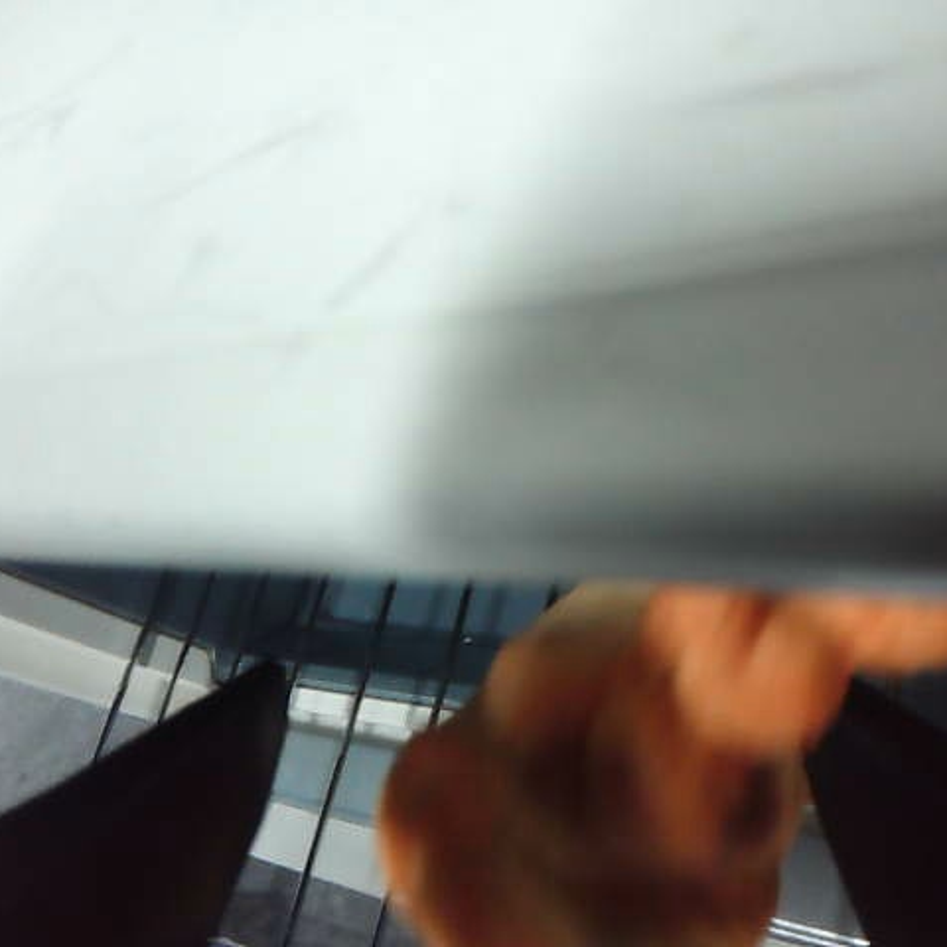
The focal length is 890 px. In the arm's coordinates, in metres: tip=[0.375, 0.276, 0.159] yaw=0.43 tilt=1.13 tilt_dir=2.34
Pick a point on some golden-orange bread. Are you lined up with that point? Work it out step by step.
Golden-orange bread: pixel (602, 788)
Going straight down, the gripper lands at: (545, 684)
Error right in the image ≈ 0.013 m
Error up in the image ≈ -0.018 m
Image right, in the arm's axes = (cos(yaw), sin(yaw)) = (cos(0.43), sin(0.43)) = (0.909, 0.417)
Image up, in the arm's axes = (-sin(yaw), cos(yaw)) = (-0.417, 0.909)
Move = error right × image right + error up × image up = 0.013 × (0.909, 0.417) + (-0.018) × (-0.417, 0.909) = (0.019, -0.011) m
New position = tip + move = (0.375, 0.276) + (0.019, -0.011) = (0.394, 0.265) m
Distance to move = √(0.019² + (-0.011)²) = 0.022 m
Lined up (within 0.02 m)? 0.022 ≥ 0.02, so no
